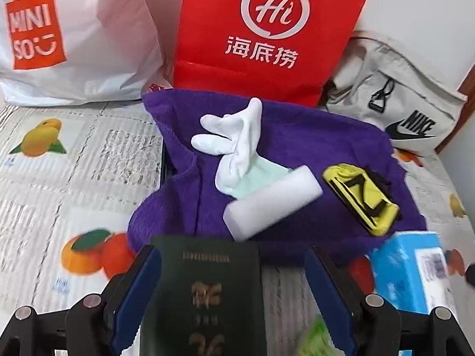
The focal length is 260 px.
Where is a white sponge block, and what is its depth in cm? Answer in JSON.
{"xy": [247, 216], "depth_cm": 19.6}
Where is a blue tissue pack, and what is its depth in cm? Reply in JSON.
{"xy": [409, 269], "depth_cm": 20.1}
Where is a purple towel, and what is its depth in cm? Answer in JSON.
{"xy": [298, 135], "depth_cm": 36.0}
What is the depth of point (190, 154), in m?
0.264
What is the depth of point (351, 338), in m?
0.062
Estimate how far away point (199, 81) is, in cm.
34.9
